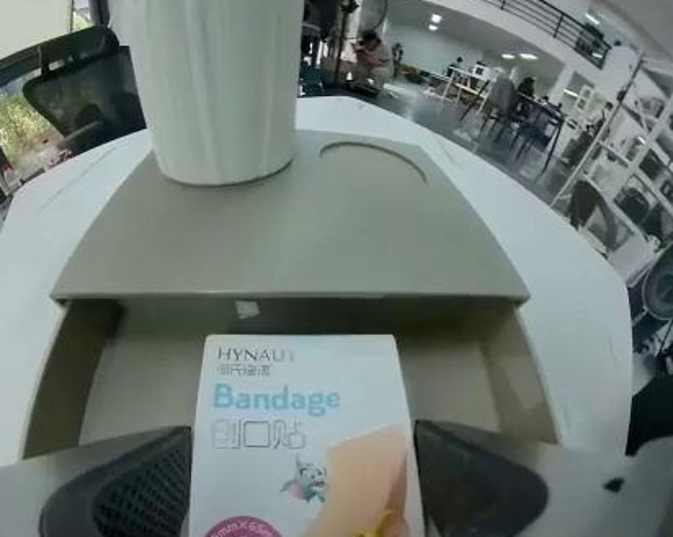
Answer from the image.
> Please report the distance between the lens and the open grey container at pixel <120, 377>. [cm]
8.8 cm
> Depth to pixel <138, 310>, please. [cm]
10.8 cm
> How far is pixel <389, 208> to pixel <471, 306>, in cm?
7.7 cm
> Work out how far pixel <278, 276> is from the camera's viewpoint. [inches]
4.1 in
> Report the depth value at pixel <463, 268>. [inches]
5.0 in
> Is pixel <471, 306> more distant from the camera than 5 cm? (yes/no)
yes
